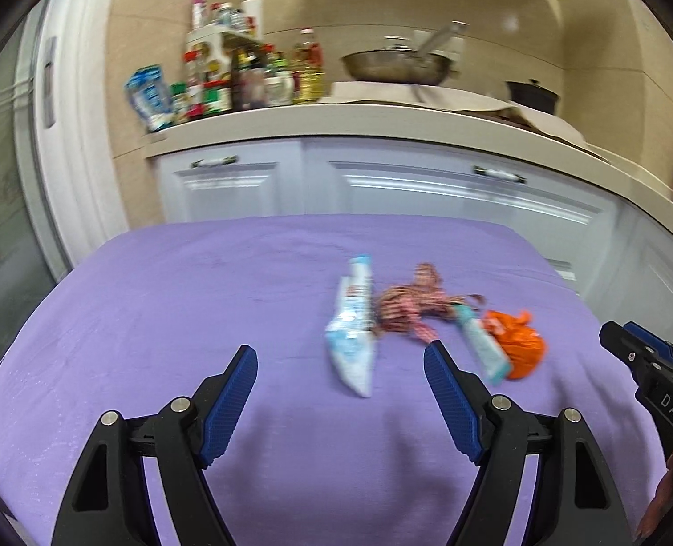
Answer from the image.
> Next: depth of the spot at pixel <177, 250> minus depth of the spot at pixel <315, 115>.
Roughly -3.8 inches.
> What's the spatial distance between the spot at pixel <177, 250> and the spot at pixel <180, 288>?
roughly 4.1 inches
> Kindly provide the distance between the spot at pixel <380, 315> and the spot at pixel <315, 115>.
It comes to 15.9 inches.
